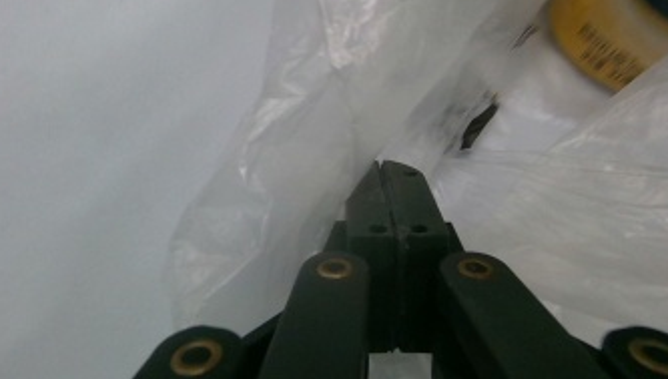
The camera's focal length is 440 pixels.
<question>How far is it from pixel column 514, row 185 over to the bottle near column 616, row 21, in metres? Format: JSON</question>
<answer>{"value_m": 0.070}</answer>
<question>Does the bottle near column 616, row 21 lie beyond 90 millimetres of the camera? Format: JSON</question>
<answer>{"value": true}</answer>
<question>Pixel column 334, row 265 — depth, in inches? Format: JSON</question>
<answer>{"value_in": 2.9}</answer>
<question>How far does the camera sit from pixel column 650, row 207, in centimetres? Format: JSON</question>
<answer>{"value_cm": 17.0}</answer>
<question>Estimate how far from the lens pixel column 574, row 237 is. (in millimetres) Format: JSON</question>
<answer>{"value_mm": 175}</answer>
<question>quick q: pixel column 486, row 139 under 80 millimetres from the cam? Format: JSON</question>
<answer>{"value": false}</answer>
